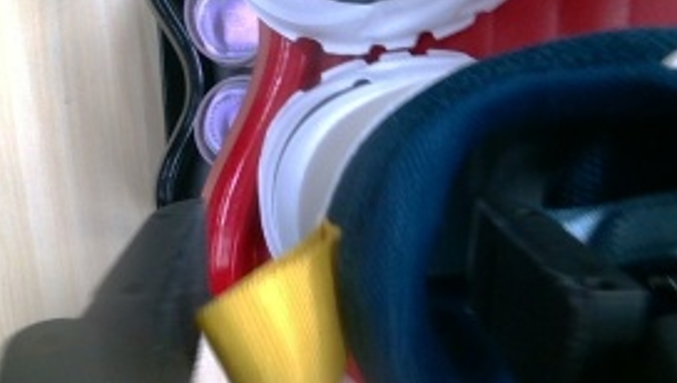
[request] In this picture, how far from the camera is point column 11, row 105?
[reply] Roughly 41.4 centimetres
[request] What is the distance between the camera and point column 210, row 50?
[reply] Roughly 32.7 centimetres
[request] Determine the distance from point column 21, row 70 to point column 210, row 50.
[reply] Roughly 19.7 centimetres
